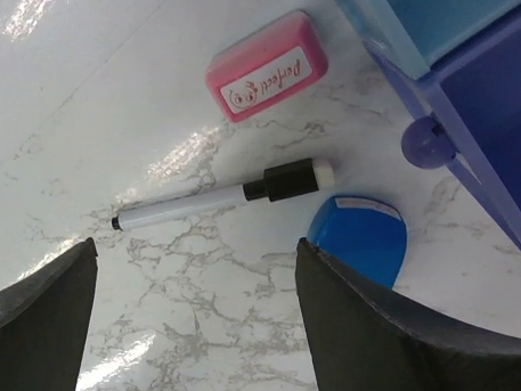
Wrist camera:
If you rotated this photo by 180 degrees, would the blue cube seen at 359,237 be the higher of the two, compared with the pink eraser seen at 268,66?
Options: no | yes
yes
Moving the black-capped pen seen at 226,196 and the pink eraser seen at 268,66 only sideways so that one eclipses the other as seen from the camera, which gets eclipsed, the black-capped pen seen at 226,196 or the pink eraser seen at 268,66?
Options: the pink eraser | the black-capped pen
the black-capped pen
To close the horizontal gap between the blue cube seen at 359,237 and the gripper by moving only the gripper, should it be shifted right or left?
Options: right | left
right
Is the part of the violet-blue bin seen at 511,122 lost if only the left half of the frame is kept?
Options: yes | no
yes
If I tell the robot to shift its gripper rightward in the camera frame, will that help it reach the blue cube seen at 359,237?
Options: yes | no
yes
If each object's y is its pixel distance from the top edge of the image, which is farther from zero, the pink eraser seen at 268,66 or the black-capped pen seen at 226,196?
Options: the black-capped pen | the pink eraser
the black-capped pen
